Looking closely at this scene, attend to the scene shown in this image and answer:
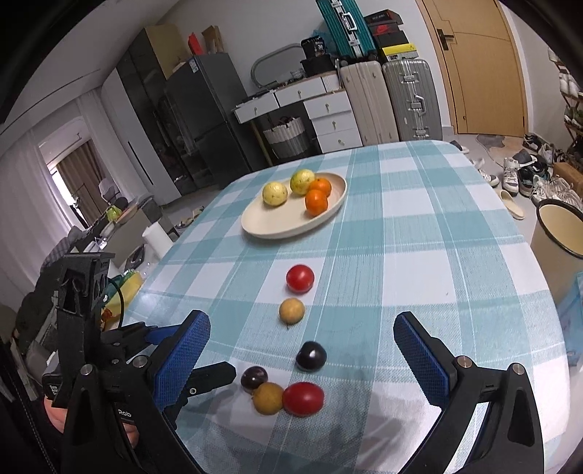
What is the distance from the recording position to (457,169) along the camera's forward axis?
1.085 ft

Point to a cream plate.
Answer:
[277,226]

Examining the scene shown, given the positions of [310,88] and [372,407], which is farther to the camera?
[310,88]

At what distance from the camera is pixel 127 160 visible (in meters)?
2.504

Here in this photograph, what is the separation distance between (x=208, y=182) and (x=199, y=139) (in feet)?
2.198

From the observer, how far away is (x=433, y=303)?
18.4 cm

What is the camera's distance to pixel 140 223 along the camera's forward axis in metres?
1.076

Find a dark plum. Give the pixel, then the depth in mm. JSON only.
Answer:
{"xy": [310, 356], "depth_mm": 172}

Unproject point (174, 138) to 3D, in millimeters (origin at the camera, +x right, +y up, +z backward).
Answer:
(-1540, 1373, -2135)

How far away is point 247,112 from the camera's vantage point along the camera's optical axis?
1623mm

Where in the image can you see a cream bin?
(558,233)

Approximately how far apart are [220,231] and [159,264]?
0.615ft

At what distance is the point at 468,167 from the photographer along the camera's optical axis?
324 mm

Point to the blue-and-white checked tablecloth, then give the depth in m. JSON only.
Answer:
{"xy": [419, 255], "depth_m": 0.231}

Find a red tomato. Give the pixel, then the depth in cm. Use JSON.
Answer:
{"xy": [300, 279], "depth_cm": 24.0}

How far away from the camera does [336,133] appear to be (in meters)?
1.607

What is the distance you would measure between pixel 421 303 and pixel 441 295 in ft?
0.078

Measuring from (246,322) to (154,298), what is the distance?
0.835ft

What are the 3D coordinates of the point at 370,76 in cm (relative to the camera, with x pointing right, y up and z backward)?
(47.8, 123.7, -115.6)

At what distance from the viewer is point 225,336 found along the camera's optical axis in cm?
24.2

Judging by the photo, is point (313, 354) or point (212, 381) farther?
point (313, 354)

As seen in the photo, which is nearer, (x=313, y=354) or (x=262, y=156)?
(x=313, y=354)

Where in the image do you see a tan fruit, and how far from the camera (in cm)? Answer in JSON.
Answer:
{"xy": [292, 310], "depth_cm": 21.5}
